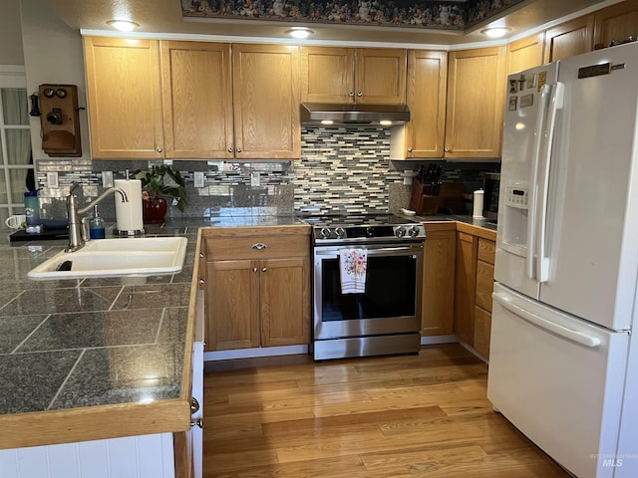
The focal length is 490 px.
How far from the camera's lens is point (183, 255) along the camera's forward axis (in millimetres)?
2100

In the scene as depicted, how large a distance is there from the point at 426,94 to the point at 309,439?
2.49 meters

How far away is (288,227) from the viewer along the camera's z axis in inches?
126

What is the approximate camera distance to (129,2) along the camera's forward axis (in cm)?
260

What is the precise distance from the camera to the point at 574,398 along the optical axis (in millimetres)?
1968

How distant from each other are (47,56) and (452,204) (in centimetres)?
307

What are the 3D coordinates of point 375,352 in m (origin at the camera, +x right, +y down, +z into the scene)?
(0.39, 0.78, 3.36)

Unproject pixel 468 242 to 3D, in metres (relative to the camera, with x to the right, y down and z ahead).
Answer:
(1.01, 0.02, 3.29)

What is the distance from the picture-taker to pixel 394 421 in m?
2.54

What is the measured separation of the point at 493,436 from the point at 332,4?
8.88 ft

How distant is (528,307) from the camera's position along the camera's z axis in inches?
87.1

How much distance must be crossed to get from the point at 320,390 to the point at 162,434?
6.58 feet

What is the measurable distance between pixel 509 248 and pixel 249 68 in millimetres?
2078

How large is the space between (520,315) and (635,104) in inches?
40.2

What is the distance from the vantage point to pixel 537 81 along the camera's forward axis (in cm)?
211

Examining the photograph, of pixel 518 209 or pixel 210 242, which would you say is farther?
pixel 210 242

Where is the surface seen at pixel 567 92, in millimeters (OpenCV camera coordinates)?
(987, -583, 1926)

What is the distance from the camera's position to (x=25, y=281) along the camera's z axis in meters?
1.69

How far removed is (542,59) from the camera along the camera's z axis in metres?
2.98

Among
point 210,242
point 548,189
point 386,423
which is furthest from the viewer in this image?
point 210,242

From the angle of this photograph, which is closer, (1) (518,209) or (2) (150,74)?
(1) (518,209)

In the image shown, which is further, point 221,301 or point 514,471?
point 221,301

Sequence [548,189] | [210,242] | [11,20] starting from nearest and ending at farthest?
[548,189] < [210,242] < [11,20]
